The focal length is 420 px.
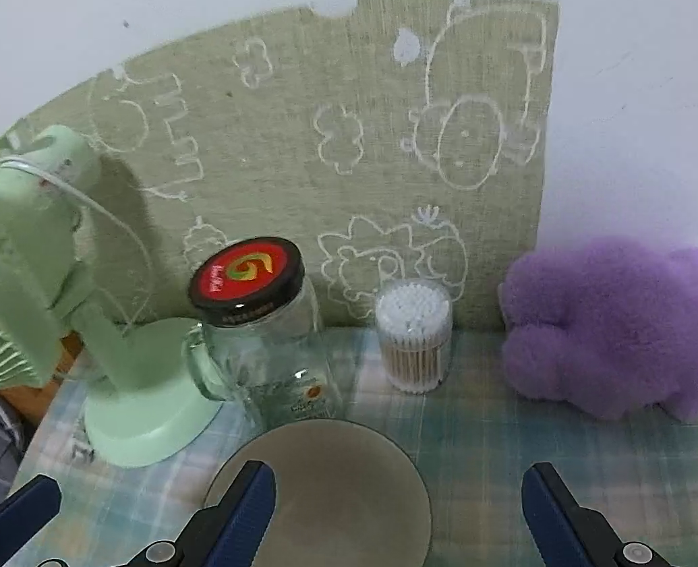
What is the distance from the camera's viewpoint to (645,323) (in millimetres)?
227

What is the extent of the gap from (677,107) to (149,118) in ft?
1.290

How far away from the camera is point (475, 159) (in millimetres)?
275

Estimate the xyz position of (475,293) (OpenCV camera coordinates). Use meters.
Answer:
(0.107, 0.007, 0.345)

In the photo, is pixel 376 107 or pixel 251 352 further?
pixel 376 107

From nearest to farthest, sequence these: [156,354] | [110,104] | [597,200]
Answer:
[597,200], [110,104], [156,354]

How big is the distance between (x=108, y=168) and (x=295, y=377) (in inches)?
10.63

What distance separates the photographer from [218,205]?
34.1cm

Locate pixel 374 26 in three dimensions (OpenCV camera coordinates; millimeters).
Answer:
(11, -168, 232)

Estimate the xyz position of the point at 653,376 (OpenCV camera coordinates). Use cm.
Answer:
(21.3, 5.7, 23.0)

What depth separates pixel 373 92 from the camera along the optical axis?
26.1 centimetres

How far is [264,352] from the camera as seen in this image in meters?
0.236

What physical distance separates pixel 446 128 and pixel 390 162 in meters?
0.048

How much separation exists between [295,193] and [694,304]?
31.0cm

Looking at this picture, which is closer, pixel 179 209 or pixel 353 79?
pixel 353 79

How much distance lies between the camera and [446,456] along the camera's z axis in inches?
10.46

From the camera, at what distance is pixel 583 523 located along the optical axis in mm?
70

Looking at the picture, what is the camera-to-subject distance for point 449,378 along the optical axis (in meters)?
0.321

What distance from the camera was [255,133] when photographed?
0.967 feet

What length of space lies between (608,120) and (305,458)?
0.295m

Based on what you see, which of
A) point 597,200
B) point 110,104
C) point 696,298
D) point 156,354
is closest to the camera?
point 696,298

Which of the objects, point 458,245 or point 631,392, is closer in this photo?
point 631,392

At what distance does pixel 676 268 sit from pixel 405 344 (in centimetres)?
20.8
